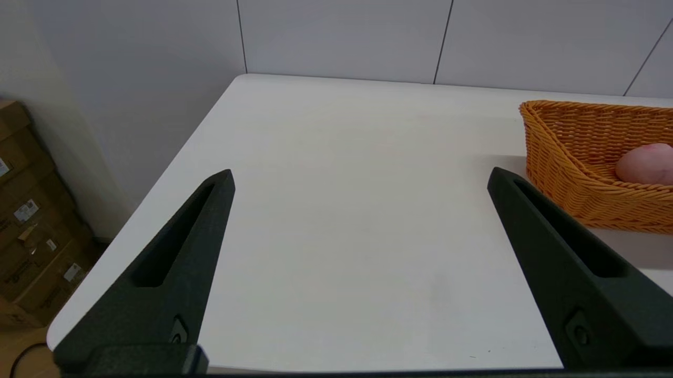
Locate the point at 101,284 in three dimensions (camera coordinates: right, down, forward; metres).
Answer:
(-0.223, 0.084, 0.312)

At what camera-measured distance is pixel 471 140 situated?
1.815ft

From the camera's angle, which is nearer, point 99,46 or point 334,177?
point 334,177

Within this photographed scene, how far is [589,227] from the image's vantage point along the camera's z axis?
0.393 metres

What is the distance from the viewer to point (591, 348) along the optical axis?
0.073 m

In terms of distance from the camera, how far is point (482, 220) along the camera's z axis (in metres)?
0.406

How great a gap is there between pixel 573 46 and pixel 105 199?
1.303 meters

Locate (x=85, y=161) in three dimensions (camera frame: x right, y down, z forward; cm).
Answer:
(-73.3, -9.1, 96.0)

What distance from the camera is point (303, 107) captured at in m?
0.609

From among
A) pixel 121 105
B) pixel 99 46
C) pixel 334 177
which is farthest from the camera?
pixel 121 105

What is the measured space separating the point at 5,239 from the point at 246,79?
779 mm

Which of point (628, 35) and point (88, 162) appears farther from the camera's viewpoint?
point (88, 162)

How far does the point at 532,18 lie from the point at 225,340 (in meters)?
0.735

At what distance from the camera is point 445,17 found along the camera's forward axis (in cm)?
63.8

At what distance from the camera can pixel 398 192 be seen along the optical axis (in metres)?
0.440

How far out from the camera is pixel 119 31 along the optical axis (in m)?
0.692

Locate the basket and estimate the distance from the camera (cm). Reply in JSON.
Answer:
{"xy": [573, 178], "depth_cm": 34.7}

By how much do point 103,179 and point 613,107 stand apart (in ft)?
3.974
